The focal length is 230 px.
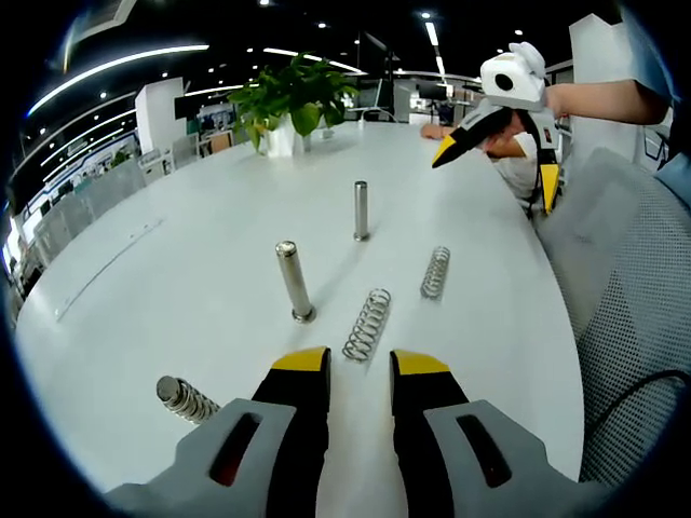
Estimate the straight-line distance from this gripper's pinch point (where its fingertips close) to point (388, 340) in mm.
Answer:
26

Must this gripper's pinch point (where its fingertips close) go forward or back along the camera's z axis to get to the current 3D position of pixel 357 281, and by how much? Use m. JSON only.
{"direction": "forward", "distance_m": 0.063}

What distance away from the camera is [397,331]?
0.14 m

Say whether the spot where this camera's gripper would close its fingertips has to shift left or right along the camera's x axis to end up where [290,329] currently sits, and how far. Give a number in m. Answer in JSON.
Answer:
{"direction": "left", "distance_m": 0.046}

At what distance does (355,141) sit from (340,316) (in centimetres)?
72.2

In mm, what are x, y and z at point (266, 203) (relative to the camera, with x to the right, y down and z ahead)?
(-131, -71, 314)

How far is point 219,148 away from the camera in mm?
3216

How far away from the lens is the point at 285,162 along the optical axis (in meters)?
0.53

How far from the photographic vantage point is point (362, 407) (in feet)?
0.33

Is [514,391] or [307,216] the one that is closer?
[514,391]

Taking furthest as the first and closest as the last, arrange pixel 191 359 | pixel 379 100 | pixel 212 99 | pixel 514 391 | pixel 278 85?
pixel 212 99 > pixel 379 100 > pixel 278 85 > pixel 191 359 > pixel 514 391

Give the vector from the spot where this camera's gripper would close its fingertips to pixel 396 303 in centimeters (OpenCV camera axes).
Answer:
(2.6, -2.1, 4.4)

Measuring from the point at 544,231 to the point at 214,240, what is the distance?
417mm

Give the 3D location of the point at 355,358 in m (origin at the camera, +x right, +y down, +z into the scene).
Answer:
(0.000, 0.063, 0.123)

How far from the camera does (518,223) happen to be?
0.25 metres

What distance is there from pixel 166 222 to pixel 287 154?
39.0 cm

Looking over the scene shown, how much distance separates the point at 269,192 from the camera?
350mm

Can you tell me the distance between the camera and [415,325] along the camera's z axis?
142 millimetres

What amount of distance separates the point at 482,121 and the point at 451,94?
5.82 m

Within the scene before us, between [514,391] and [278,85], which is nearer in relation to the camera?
[514,391]

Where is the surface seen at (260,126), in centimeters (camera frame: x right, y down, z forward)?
(-25.8, -34.2, 52.1)

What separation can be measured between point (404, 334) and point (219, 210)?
316mm

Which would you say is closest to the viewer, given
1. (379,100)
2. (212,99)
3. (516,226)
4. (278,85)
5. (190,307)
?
(190,307)

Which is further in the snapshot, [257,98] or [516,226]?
[257,98]

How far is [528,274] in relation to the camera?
17.4 cm

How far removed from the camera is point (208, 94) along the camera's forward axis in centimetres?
382.1

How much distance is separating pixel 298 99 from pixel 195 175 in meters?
0.39
